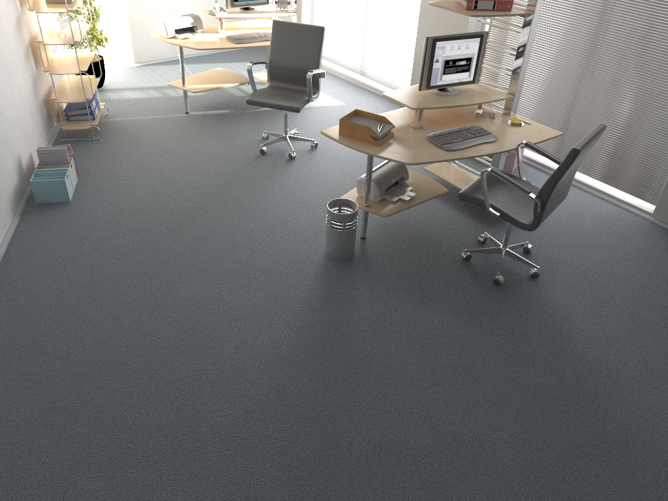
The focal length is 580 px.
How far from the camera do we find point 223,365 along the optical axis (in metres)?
3.13

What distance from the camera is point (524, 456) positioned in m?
2.75

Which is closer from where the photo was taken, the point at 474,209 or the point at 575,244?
the point at 575,244

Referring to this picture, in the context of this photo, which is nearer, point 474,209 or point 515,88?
point 515,88

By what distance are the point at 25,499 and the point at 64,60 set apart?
160 inches

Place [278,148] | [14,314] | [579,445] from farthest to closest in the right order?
[278,148] → [14,314] → [579,445]

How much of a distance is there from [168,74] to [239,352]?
4775 mm

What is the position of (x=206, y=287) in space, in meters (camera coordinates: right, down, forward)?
(-0.81, 0.23, 3.67)

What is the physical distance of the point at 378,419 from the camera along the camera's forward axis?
9.47ft

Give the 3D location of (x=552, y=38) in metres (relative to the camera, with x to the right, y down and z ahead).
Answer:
(1.84, -1.79, 4.88)

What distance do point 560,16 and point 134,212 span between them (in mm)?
3769

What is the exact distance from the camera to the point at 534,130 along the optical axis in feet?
13.6

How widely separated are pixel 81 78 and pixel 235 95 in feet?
5.94

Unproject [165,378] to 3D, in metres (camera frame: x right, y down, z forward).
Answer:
(-0.89, 0.67, 3.04)

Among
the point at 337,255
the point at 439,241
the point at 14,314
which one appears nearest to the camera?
the point at 14,314

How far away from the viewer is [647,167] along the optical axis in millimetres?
4600

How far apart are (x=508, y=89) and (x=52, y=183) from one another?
137 inches

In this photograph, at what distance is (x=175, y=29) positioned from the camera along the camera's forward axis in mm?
5661

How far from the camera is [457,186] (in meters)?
4.66

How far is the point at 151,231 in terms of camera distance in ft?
13.7

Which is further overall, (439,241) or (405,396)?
(439,241)

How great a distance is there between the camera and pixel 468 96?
4.20 meters

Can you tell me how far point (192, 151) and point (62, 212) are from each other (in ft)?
4.42
